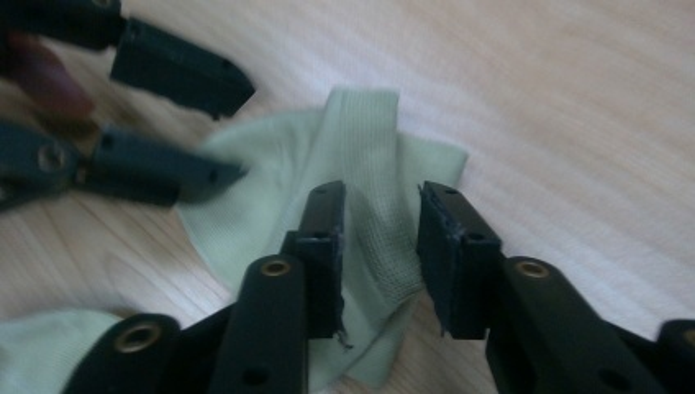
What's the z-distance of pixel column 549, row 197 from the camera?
About 12.2 centimetres
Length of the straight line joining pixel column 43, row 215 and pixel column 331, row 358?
About 12.1 centimetres
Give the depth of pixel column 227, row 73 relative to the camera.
About 12.6 centimetres
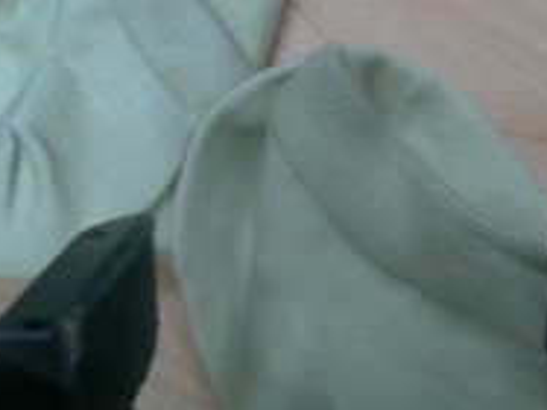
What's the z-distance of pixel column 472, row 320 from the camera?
About 9.7 centimetres
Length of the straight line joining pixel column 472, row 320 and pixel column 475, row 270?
About 0.8 centimetres
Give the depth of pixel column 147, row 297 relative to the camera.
About 9.3 centimetres
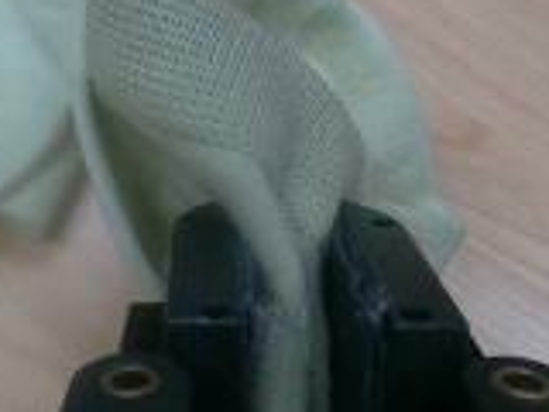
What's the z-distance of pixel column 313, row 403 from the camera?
About 9.0 centimetres
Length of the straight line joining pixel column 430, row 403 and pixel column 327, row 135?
About 3.7 centimetres
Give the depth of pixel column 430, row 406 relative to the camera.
About 7.7 centimetres
